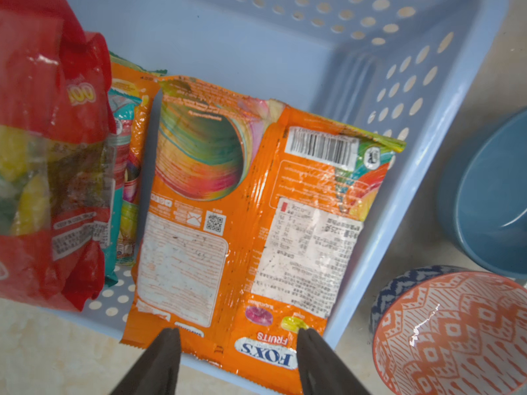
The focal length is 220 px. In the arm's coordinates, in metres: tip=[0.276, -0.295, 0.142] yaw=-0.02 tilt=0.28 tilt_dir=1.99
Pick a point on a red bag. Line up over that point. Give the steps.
Red bag: at (10, 79)
Where the gripper would land: (239, 280)
Error right in the image ≈ -0.099 m
Error up in the image ≈ 0.101 m
Image right, in the arm's axes = (cos(yaw), sin(yaw)) = (cos(-0.02), sin(-0.02)) = (1.000, -0.020)
Image up, in the arm's axes = (-sin(yaw), cos(yaw)) = (0.020, 1.000)
Move = error right × image right + error up × image up = -0.099 × (1.000, -0.020) + 0.101 × (0.020, 1.000) = (-0.097, 0.103) m
Goal = tip + move = (0.276, -0.295) + (-0.097, 0.103) = (0.179, -0.192) m
Length of the move = √((-0.097)² + 0.103²) = 0.141 m
Lined up to begin with (within 0.02 m)? 0.141 ≥ 0.02, so no
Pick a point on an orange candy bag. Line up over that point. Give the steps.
Orange candy bag: at (260, 206)
Where the gripper would land: (239, 280)
Error right in the image ≈ 0.011 m
Error up in the image ≈ 0.043 m
Image right, in the arm's axes = (cos(yaw), sin(yaw)) = (cos(-0.02), sin(-0.02)) = (1.000, -0.020)
Image up, in the arm's axes = (-sin(yaw), cos(yaw)) = (0.020, 1.000)
Move = error right × image right + error up × image up = 0.011 × (1.000, -0.020) + 0.043 × (0.020, 1.000) = (0.012, 0.043) m
Goal = tip + move = (0.276, -0.295) + (0.012, 0.043) = (0.288, -0.252) m
Length of the move = √(0.012² + 0.043²) = 0.045 m
Lined up to begin with (within 0.02 m)? 0.045 ≥ 0.02, so no
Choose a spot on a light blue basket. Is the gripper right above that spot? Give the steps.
Light blue basket: at (365, 62)
Where the gripper would land: (239, 280)
Error right in the image ≈ 0.089 m
Error up in the image ≈ 0.135 m
Image right, in the arm's axes = (cos(yaw), sin(yaw)) = (cos(-0.02), sin(-0.02)) = (1.000, -0.020)
Image up, in the arm's axes = (-sin(yaw), cos(yaw)) = (0.020, 1.000)
Move = error right × image right + error up × image up = 0.089 × (1.000, -0.020) + 0.135 × (0.020, 1.000) = (0.092, 0.133) m
Goal = tip + move = (0.276, -0.295) + (0.092, 0.133) = (0.368, -0.162) m
Length of the move = √(0.092² + 0.133²) = 0.162 m
Lined up (within 0.02 m)? 0.162 ≥ 0.02, so no
